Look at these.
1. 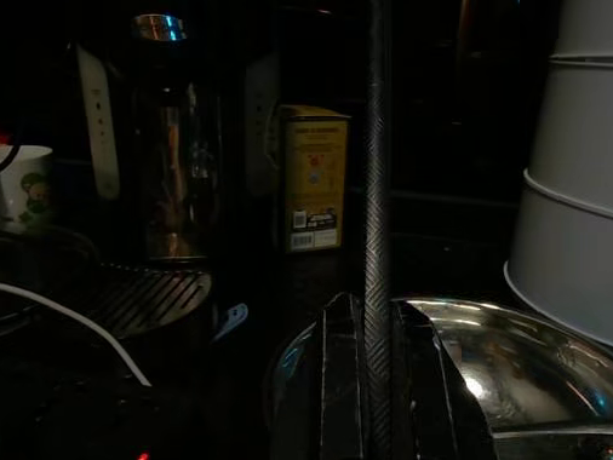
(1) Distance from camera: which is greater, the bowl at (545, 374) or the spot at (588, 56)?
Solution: spot at (588, 56)
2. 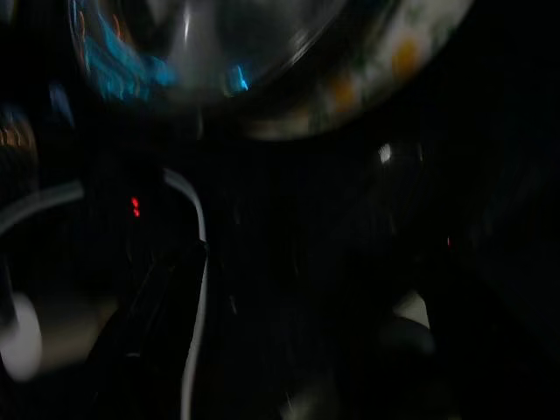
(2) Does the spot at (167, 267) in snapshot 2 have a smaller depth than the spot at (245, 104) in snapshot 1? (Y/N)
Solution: Y.
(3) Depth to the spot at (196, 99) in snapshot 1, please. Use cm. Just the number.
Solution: 36.7
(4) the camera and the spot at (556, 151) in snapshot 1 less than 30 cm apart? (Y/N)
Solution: N.
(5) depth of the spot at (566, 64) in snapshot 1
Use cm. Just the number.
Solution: 36.7
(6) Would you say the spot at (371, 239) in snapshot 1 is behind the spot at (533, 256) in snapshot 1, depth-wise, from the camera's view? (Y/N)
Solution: N.
